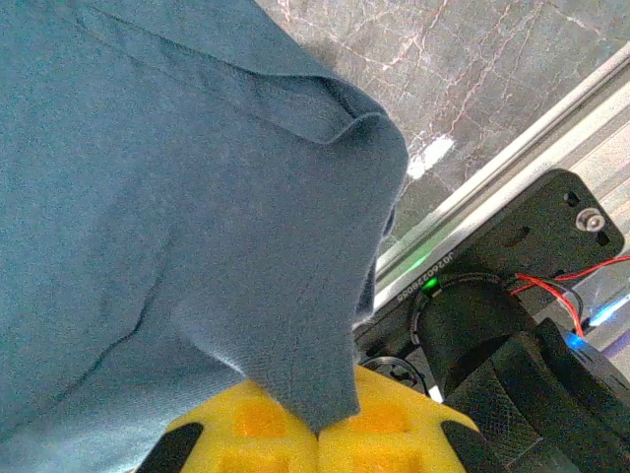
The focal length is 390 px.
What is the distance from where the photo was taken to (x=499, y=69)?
7.61 inches

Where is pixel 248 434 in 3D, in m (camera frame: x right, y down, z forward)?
(-0.013, 0.038, 0.072)

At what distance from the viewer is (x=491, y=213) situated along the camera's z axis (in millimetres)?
224

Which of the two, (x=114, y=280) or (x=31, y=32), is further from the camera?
(x=114, y=280)

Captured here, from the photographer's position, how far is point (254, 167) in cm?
19.7

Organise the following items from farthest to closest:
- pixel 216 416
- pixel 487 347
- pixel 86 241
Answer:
pixel 86 241 → pixel 487 347 → pixel 216 416

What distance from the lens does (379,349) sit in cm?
26.0

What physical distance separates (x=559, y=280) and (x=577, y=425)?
0.151 meters

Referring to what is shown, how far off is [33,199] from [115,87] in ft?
0.252

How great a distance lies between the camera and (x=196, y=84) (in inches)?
7.44

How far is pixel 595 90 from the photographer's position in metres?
0.199

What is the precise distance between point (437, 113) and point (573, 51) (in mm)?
72

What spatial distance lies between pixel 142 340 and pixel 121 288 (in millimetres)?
31

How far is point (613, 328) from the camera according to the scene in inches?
9.99

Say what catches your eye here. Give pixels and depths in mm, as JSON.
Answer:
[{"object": "table", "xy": [472, 89], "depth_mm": 196}]

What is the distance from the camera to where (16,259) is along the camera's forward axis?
0.699 ft

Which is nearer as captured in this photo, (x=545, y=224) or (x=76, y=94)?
(x=76, y=94)

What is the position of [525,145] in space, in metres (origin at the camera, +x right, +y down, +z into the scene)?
(0.113, -0.048, 0.209)
